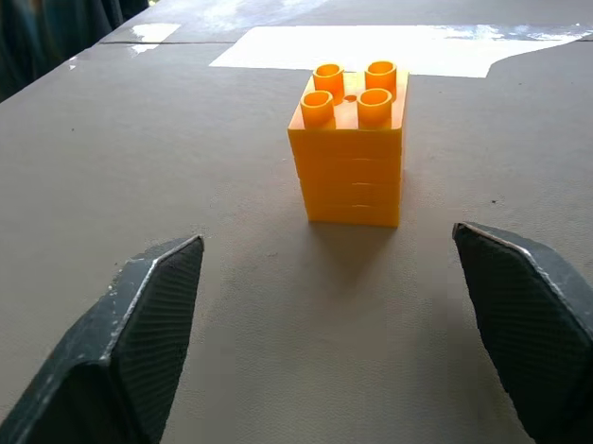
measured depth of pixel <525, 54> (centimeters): 22.0
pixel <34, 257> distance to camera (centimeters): 15.5
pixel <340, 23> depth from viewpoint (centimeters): 29.8
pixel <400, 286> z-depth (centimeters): 11.7
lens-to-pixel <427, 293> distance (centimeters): 11.2
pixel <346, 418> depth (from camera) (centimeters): 9.2
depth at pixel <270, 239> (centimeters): 14.1
